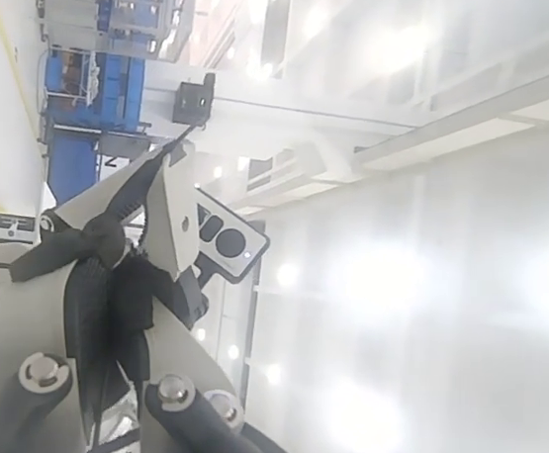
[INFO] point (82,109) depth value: 602cm
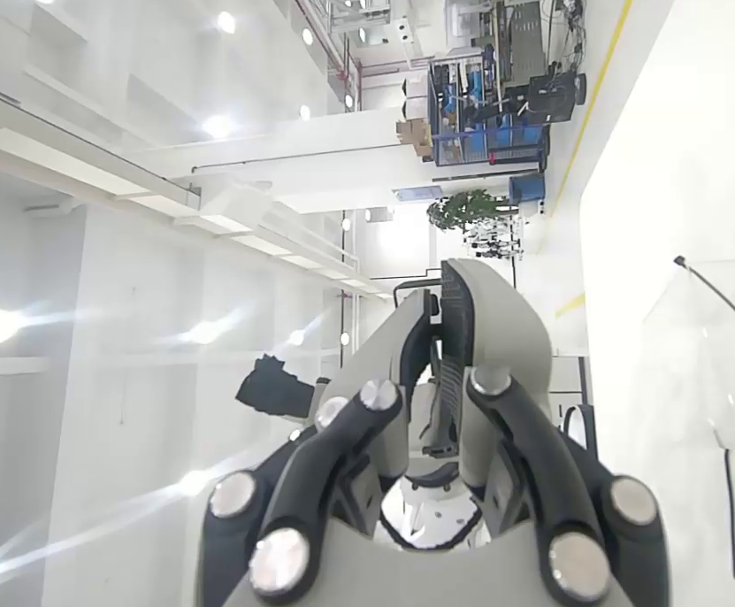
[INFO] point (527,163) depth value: 537cm
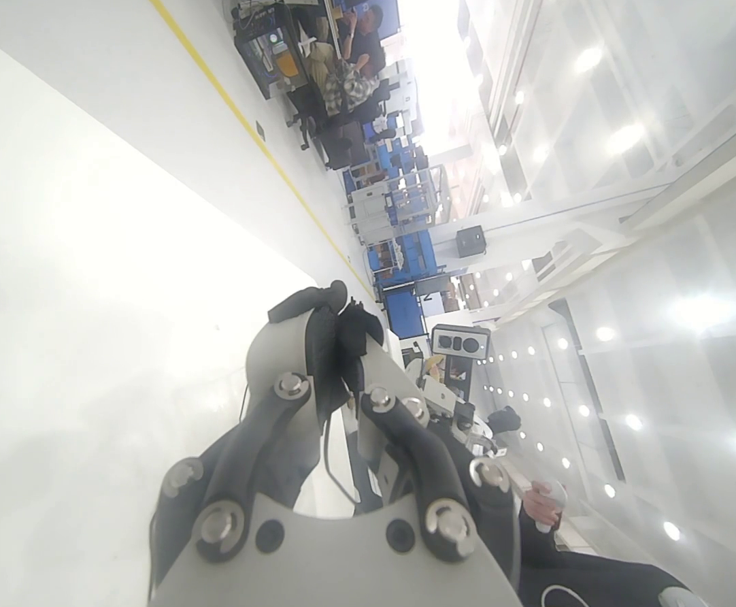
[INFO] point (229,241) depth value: 46cm
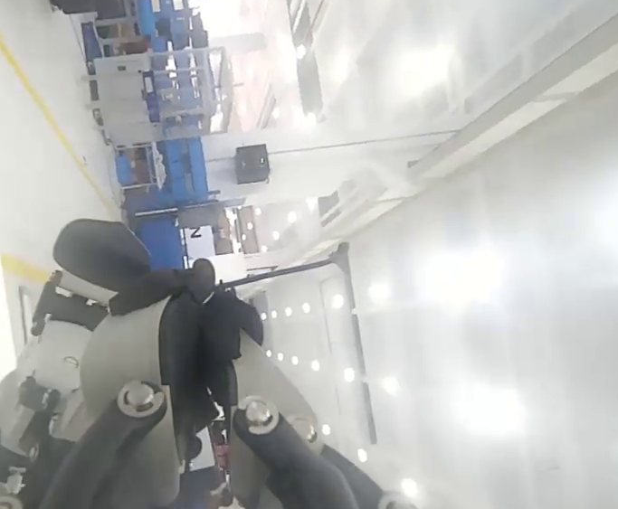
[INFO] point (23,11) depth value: 290cm
